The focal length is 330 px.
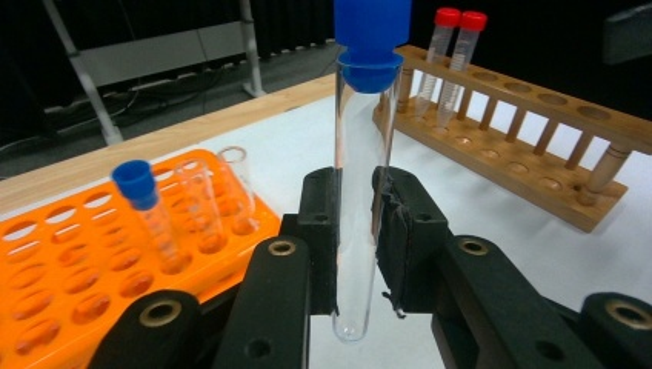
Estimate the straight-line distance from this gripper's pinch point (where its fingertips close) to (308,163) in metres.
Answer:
0.236

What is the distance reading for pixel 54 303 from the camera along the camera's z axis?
17.1cm

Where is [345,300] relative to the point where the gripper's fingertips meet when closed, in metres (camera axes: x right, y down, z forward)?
(-0.004, 0.025, -0.019)

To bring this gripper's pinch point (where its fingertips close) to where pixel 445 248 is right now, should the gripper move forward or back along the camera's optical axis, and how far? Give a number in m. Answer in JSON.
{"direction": "back", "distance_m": 0.041}

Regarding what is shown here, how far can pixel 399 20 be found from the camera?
0.183 feet

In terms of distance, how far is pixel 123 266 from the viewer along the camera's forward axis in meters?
0.192

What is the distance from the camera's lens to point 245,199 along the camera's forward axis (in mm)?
197

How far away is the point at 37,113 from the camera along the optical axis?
4.163 feet

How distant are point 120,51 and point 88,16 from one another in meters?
0.287

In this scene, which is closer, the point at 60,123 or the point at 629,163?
the point at 629,163

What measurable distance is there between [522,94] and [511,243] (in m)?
0.123

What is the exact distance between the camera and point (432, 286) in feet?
0.256

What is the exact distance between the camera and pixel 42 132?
1.326 meters

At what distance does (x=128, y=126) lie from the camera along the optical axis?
1629 mm

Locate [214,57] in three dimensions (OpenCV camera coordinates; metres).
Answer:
(-0.560, -0.640, 1.668)

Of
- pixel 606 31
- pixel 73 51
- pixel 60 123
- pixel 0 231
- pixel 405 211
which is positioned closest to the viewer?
pixel 405 211

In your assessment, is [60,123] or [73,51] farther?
[60,123]

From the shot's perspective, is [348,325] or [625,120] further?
[625,120]

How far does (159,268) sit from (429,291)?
0.163 metres

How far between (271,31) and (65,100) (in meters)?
1.251

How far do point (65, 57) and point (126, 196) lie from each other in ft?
6.734

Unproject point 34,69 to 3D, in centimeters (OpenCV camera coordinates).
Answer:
(-140.3, -55.6, 159.5)

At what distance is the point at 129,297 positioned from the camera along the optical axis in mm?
176

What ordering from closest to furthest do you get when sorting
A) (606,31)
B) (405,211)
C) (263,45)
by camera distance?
(405,211) < (606,31) < (263,45)

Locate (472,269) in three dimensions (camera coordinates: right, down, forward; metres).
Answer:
(0.028, 0.016, 0.063)

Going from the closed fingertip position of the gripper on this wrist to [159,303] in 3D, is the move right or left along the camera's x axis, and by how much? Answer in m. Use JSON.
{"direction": "left", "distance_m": 0.040}

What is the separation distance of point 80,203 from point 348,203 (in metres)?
0.233
